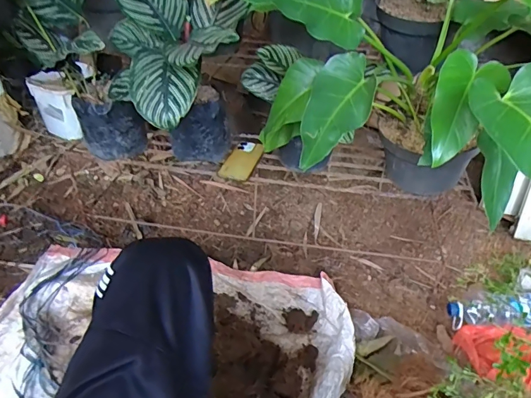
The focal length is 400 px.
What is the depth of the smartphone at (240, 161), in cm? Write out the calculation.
Edge pixels: (252, 142), (229, 179)
Physical size across the line of sight ≈ 11.2 cm
Apparent size = sqrt((252 - 229)^2 + (179 - 142)^2) = 44 px
Depth = focal length * physical size / apparent size = 400 * 11.2 / 44 = 101.8 cm
